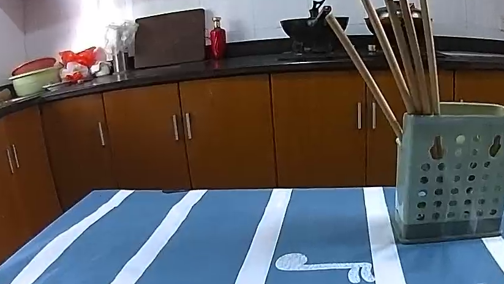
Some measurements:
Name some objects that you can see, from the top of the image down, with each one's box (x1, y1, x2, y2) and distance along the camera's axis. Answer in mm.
1. red bottle: [209, 17, 227, 59], 1837 mm
2. wooden cabinet: [271, 71, 366, 187], 1506 mm
3. wooden cabinet: [179, 75, 276, 188], 1527 mm
4. wooden cabinet: [103, 83, 190, 190], 1508 mm
5. wooden cabinet: [42, 94, 113, 209], 1535 mm

